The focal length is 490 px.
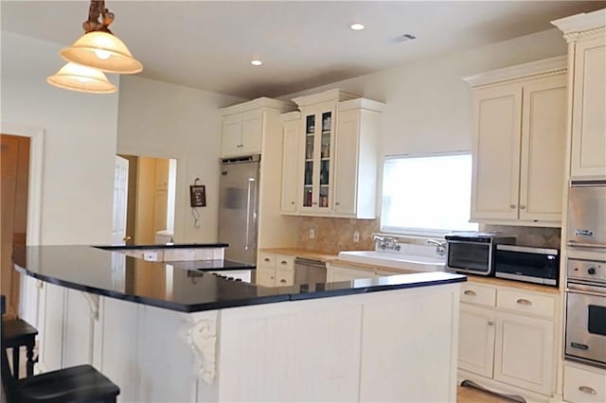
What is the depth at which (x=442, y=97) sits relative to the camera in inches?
180

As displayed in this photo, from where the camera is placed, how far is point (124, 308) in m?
2.34

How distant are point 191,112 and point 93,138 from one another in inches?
59.0

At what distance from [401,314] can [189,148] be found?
4460mm

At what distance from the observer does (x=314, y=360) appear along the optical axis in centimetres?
192

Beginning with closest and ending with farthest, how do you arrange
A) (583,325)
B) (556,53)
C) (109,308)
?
(109,308) → (583,325) → (556,53)

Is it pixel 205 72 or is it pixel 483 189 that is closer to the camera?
pixel 483 189

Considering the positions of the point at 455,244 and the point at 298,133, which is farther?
the point at 298,133

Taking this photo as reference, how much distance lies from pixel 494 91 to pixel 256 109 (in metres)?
2.87

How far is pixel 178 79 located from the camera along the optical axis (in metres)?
5.72

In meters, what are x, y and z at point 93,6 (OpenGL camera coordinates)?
(-1.01, 0.94, -2.36)

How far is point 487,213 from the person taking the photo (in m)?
3.80

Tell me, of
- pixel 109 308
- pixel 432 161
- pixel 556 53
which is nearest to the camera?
pixel 109 308

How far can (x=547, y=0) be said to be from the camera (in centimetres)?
328

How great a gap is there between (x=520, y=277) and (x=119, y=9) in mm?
3532

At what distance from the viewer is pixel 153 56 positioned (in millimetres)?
4809

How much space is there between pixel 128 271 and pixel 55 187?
9.52 ft

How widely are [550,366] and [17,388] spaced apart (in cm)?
306

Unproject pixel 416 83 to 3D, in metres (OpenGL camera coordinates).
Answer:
(1.11, 1.16, -4.80)

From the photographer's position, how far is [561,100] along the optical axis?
3412mm

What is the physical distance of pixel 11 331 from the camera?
259cm

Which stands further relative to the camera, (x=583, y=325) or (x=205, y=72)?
(x=205, y=72)

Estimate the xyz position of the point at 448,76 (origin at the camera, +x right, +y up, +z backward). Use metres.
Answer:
(1.35, 1.16, -4.53)
